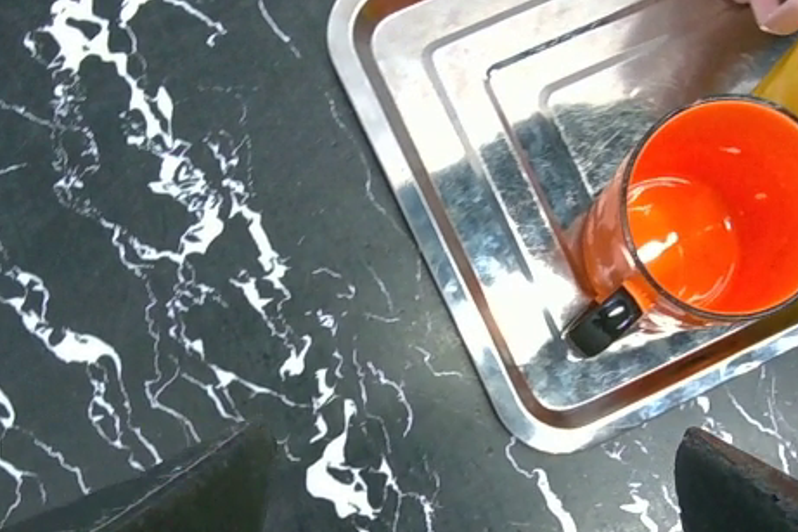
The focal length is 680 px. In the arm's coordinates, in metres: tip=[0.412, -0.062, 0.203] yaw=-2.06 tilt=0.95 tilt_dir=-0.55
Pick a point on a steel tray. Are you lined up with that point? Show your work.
Steel tray: pixel (457, 198)
Going straight down, the gripper lands at: (444, 423)
Gap right in the image ≈ 0.005 m
Gap up in the image ≈ 0.112 m
Image right, in the arm's axes = (cos(yaw), sin(yaw)) = (cos(-2.06), sin(-2.06)) = (-0.470, -0.883)
Image up, in the arm's axes = (-sin(yaw), cos(yaw)) = (0.883, -0.470)
Move = gap right × image right + gap up × image up = 0.005 × (-0.470, -0.883) + 0.112 × (0.883, -0.470) = (0.097, -0.057) m
Target = tip + move = (0.412, -0.062) + (0.097, -0.057) = (0.509, -0.119) m
Distance to move = √(0.097² + (-0.057)²) = 0.113 m
Lined up (within 0.02 m)? 0.113 ≥ 0.02, so no
